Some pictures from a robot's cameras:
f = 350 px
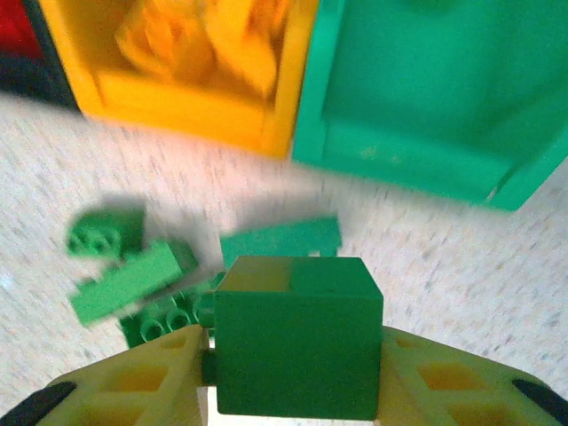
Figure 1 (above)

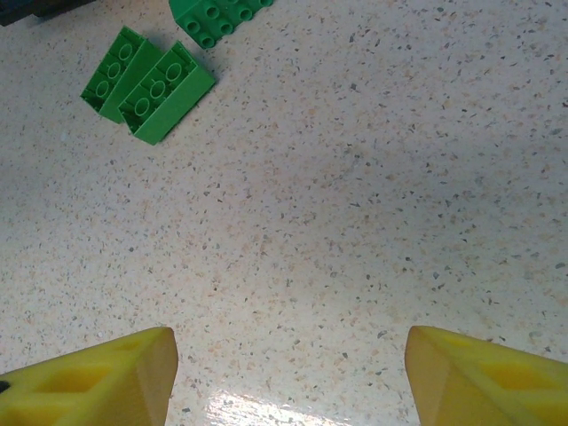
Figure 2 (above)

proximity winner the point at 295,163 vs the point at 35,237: the point at 295,163
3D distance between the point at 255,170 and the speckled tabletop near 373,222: 8 cm
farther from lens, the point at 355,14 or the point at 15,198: the point at 15,198
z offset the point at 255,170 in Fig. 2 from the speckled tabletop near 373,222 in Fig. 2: 3 cm
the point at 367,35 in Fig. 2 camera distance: 20 cm
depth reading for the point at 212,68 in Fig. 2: 24 cm
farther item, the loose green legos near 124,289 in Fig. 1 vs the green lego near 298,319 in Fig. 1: the loose green legos
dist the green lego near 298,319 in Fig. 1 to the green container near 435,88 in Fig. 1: 19 cm
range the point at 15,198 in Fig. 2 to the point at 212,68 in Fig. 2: 22 cm
